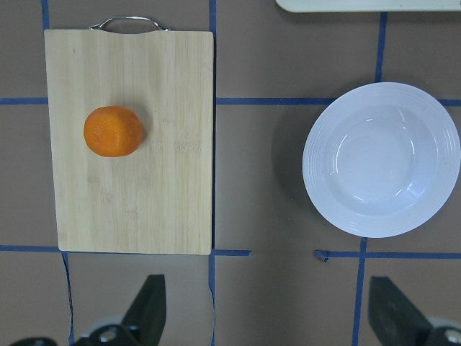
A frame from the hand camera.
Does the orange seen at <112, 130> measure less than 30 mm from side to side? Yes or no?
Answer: no
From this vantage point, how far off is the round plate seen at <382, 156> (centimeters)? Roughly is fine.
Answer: about 50 cm
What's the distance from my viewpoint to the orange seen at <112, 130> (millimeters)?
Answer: about 430 mm
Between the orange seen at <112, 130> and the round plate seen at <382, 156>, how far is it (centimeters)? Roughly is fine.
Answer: about 38 cm
